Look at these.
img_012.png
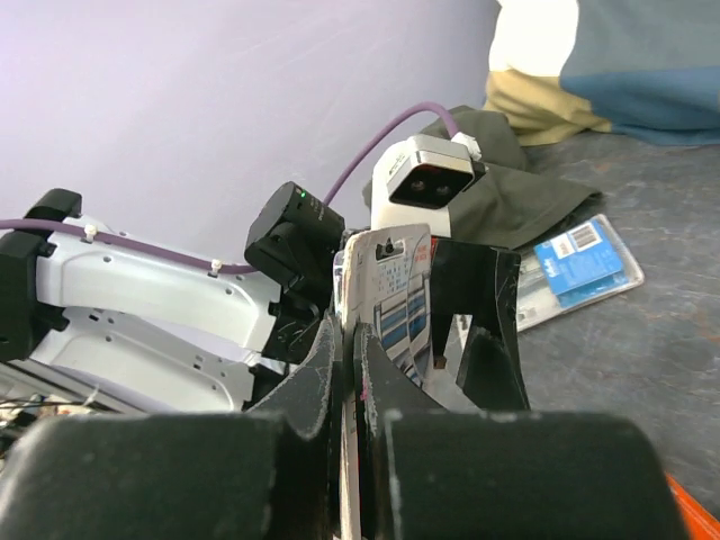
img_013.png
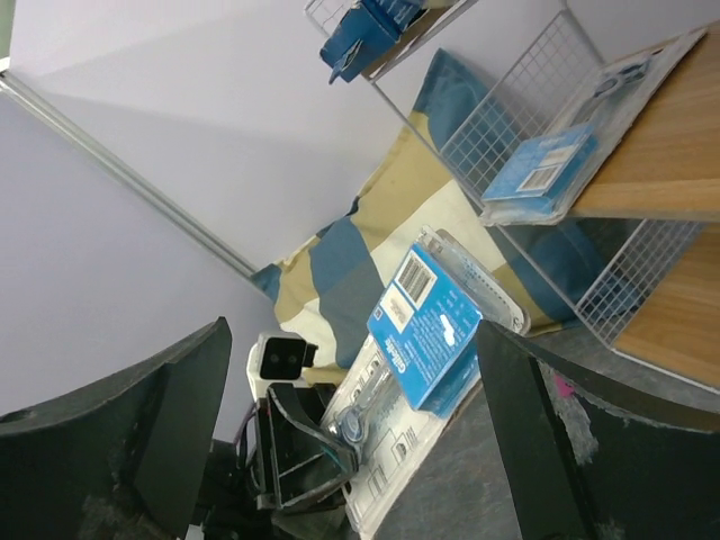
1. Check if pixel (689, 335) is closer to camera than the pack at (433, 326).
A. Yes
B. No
B
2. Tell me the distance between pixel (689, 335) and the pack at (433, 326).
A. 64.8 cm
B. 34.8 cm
B
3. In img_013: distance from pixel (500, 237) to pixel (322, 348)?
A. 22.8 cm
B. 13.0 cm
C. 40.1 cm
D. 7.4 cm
C
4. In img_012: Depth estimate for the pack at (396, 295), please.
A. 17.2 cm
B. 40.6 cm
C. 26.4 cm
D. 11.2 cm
A
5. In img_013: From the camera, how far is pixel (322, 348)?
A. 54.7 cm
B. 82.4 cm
B
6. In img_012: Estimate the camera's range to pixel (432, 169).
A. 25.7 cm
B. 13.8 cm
A
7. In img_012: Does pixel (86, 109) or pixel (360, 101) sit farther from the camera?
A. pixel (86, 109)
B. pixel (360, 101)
B
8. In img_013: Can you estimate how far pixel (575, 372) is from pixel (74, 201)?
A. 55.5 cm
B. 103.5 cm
B
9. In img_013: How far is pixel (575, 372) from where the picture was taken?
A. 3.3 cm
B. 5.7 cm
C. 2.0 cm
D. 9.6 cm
D
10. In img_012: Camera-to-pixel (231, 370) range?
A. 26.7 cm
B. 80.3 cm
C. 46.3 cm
C
